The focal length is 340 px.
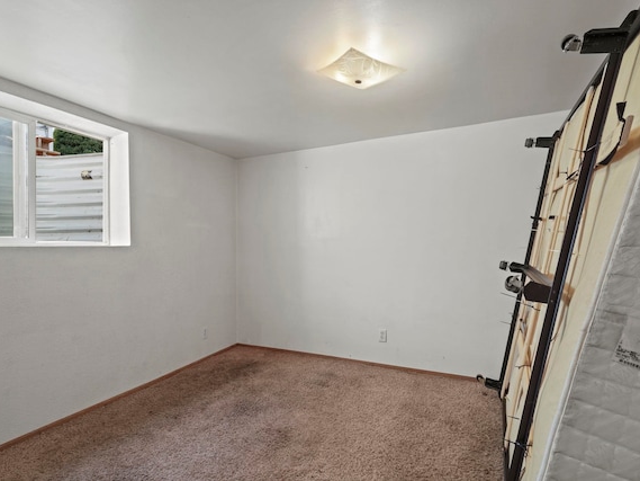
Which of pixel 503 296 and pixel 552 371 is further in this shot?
pixel 503 296

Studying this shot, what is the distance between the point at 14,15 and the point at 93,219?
1.71 metres

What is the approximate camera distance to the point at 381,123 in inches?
114

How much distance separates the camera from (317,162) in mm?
3646

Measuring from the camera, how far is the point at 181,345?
3.30m

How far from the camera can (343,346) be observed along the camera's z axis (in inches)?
140

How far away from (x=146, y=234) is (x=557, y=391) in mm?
3012

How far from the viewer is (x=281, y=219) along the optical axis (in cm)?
385

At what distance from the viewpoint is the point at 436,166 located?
311 centimetres

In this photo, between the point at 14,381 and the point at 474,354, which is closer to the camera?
the point at 14,381

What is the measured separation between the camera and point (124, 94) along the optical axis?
86.8 inches

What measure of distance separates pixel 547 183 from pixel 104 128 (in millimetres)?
3387

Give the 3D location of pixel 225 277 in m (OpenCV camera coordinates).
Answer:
(-1.12, 0.44, 3.91)

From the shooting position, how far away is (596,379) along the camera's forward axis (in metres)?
0.85

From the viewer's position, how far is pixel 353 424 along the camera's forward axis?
232 centimetres

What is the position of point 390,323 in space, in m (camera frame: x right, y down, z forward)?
(0.69, 0.82, 3.33)

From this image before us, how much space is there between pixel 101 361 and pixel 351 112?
2750 millimetres

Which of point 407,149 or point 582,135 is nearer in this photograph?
point 582,135

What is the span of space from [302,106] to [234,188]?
1.83 metres

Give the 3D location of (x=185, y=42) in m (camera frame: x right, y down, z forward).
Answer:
(-0.67, -0.98, 1.64)

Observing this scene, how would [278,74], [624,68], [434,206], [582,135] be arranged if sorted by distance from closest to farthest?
[624,68]
[582,135]
[278,74]
[434,206]

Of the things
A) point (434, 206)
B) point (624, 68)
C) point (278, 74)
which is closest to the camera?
point (624, 68)

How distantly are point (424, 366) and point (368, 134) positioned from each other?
226 centimetres
